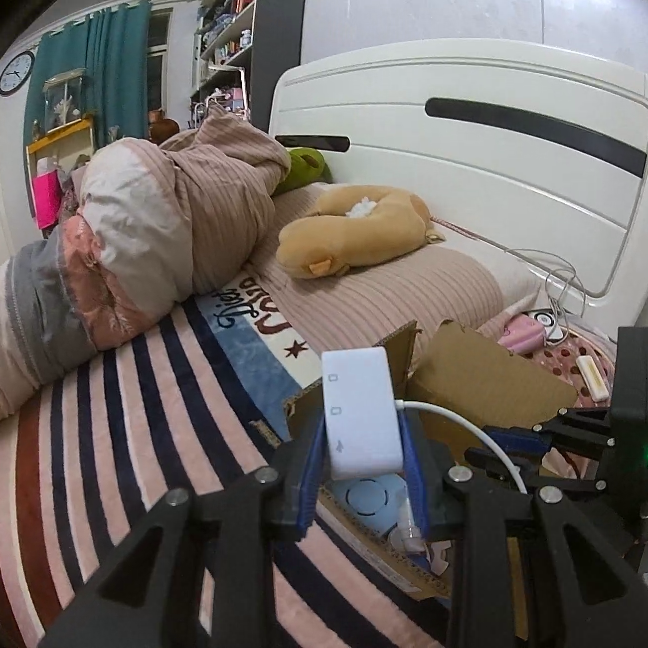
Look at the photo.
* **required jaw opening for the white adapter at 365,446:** 3 cm
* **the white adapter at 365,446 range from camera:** 11 cm
